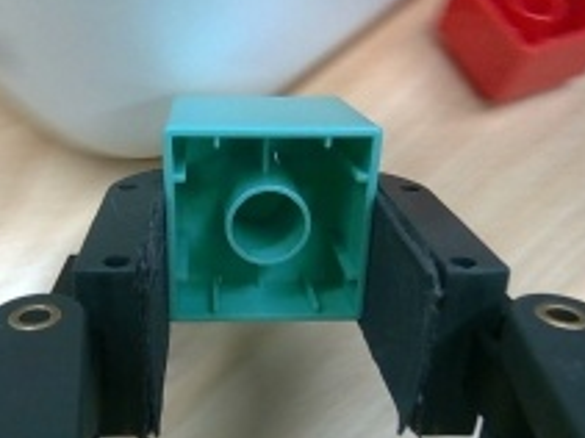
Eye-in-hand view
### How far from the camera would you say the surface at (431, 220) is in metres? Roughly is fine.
0.09 meters

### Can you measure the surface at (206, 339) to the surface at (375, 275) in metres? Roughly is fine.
0.05 meters

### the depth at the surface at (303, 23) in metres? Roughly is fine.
0.14 meters

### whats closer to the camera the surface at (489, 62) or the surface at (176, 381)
the surface at (176, 381)

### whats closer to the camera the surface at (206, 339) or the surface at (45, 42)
the surface at (45, 42)

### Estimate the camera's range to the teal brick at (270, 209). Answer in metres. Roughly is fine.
0.11 meters

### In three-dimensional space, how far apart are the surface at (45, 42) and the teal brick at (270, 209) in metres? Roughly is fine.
0.05 meters

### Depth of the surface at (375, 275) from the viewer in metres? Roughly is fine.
0.10 meters

